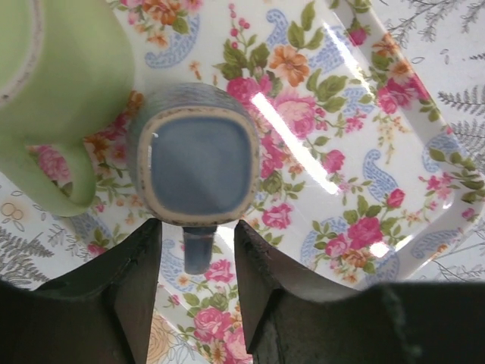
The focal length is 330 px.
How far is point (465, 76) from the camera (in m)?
0.21
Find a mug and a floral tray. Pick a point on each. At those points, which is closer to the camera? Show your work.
Mug: pixel (192, 136), depth: about 9.9 cm
Floral tray: pixel (373, 195), depth: about 21.7 cm
Depths: 9.9 < 21.7
Answer: mug
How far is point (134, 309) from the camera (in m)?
0.09
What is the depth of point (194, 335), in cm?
21.7
